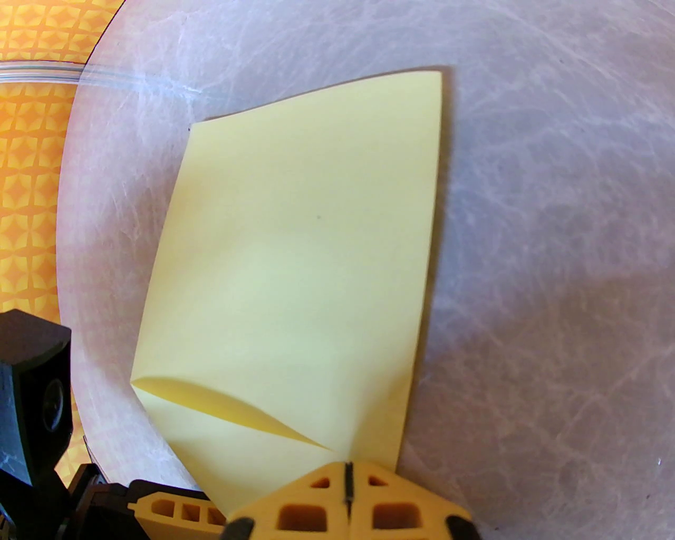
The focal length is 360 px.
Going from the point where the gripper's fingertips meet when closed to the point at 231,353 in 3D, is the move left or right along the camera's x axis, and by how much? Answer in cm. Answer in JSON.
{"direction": "left", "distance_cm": 3.8}

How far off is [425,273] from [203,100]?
0.12 m

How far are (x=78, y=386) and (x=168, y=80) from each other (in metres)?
0.45

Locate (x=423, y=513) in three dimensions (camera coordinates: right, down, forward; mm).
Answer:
(17, 48, 64)

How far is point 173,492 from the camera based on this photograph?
115 millimetres

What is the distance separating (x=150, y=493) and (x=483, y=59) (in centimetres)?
18.1

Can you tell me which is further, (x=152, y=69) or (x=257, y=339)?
(x=152, y=69)

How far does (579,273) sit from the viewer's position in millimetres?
56

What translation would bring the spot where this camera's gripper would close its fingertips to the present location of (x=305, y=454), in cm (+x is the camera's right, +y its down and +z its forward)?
(-1.3, -0.1, 0.6)

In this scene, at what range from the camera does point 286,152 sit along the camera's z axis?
0.306 feet

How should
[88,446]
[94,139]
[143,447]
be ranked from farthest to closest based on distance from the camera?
[88,446], [94,139], [143,447]

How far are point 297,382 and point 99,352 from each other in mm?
261

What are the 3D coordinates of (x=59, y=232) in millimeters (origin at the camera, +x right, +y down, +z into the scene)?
(-429, -87, 390)

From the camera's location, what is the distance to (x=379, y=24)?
7.4 cm

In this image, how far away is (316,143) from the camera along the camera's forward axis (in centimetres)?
8.7

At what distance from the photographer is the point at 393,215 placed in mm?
77

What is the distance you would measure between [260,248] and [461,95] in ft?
0.22

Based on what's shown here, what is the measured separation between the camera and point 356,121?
0.264ft

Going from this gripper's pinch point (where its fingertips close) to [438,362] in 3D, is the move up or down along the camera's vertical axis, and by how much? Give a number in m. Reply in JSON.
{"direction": "up", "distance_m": 0.033}

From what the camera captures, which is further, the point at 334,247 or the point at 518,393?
the point at 334,247

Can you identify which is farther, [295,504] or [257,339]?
[257,339]

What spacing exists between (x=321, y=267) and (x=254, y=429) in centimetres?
5.7

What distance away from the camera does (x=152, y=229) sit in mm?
156

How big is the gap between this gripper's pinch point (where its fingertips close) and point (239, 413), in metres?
0.04

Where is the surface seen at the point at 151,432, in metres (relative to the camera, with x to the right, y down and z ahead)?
(-0.126, 0.094, 0.192)

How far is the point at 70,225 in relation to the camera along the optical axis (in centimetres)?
32.0

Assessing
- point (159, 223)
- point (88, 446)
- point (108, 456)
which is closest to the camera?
point (159, 223)
